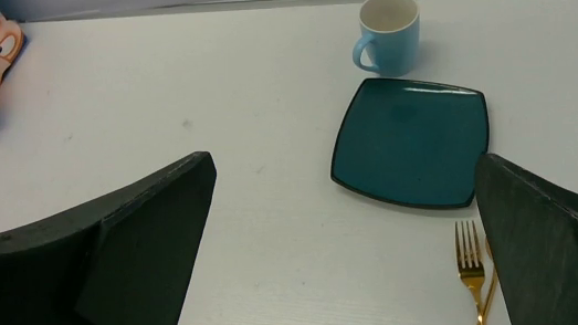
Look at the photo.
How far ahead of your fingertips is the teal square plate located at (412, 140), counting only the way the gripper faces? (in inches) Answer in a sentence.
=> In the gripper's forward direction, the gap from the tips to the teal square plate located at (412, 140) measures 9.6 inches.
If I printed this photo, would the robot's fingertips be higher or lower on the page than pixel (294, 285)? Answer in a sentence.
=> In the photo, the robot's fingertips appear higher than pixel (294, 285).
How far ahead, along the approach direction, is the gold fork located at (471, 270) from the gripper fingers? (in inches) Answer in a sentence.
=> For the fingertips to be even with the gold fork located at (471, 270), the arm must advance 3.3 inches.
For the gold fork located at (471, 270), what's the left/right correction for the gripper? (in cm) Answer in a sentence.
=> To line the gripper up with the gold fork located at (471, 270), it needs to move 13.6 centimetres to the right.
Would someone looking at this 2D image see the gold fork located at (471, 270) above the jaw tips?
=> No.
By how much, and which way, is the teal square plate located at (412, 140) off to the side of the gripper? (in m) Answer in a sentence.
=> Seen from the wrist camera, the teal square plate located at (412, 140) is offset from the fingertips by 0.090 metres to the right.
